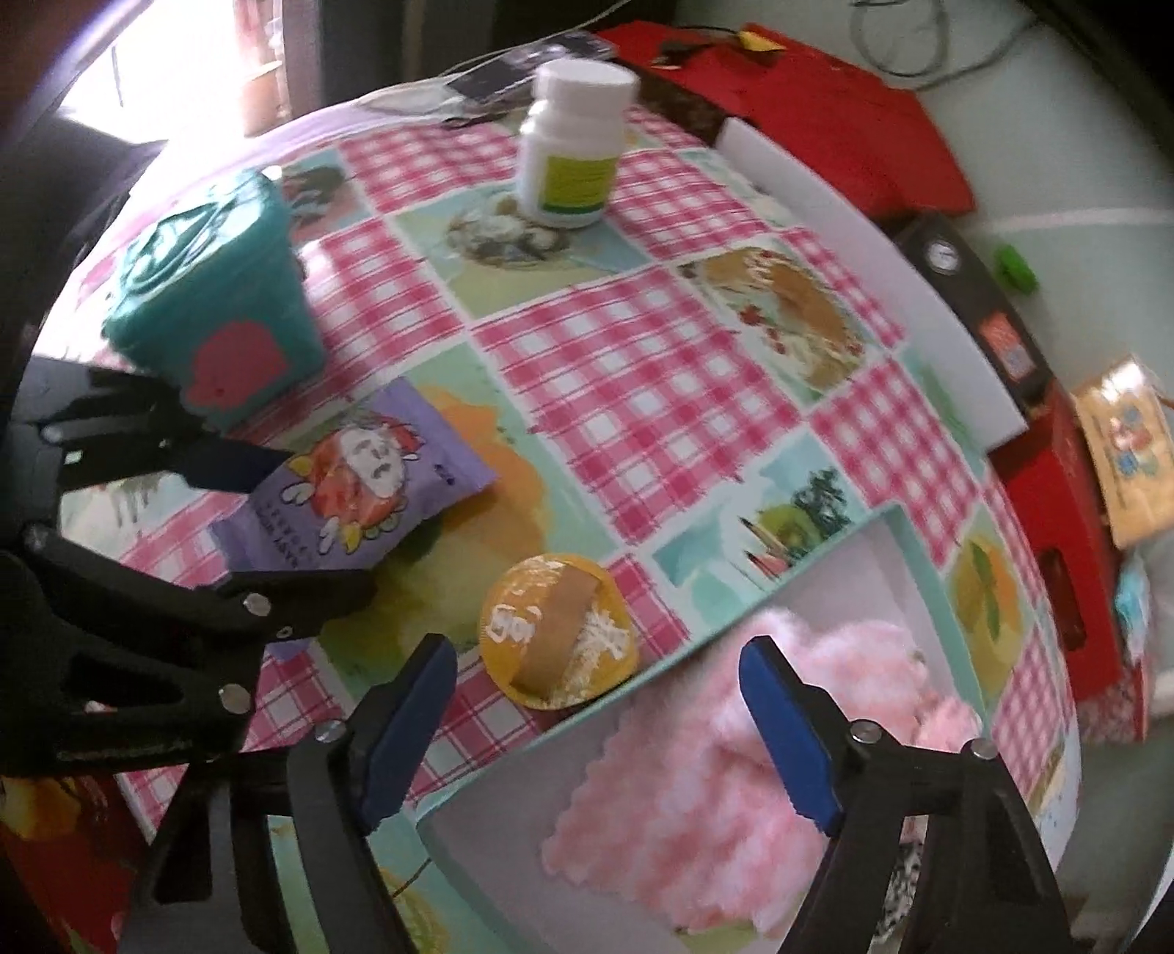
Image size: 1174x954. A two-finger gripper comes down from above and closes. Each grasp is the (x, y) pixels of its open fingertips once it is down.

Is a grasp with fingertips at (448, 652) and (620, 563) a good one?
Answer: Yes

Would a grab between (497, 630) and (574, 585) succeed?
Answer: No

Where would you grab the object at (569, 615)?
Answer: [[445, 636], [638, 583]]

